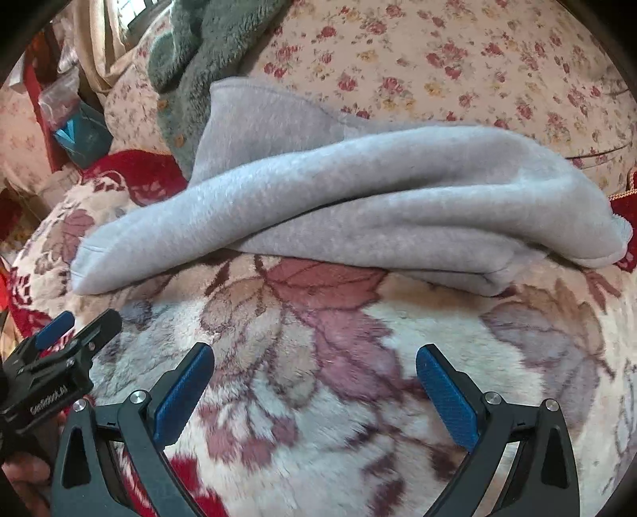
### What is the depth value of point (435, 417)? Use millimeters. Roughly is fine. Digits only.
103

### What is the depth value of point (161, 198)? Use millimeters. Roughly is fine. Digits only.
405

### What is the depth value of point (479, 379)? Use millimeters. Roughly is fine. Digits only.
108

### What is the depth value of point (204, 369)? Use millimeters. Roughly is fine. Digits only.
97

### What is the depth value of point (486, 370)? Use millimeters. Roughly is fine. Digits only.
109

### What is the depth value of point (475, 218)? Use millimeters. Roughly is fine. Digits only.
123

### What's the z-distance of point (212, 409) from the camera? Use millimeters. Roughly is fine. Digits only.
128

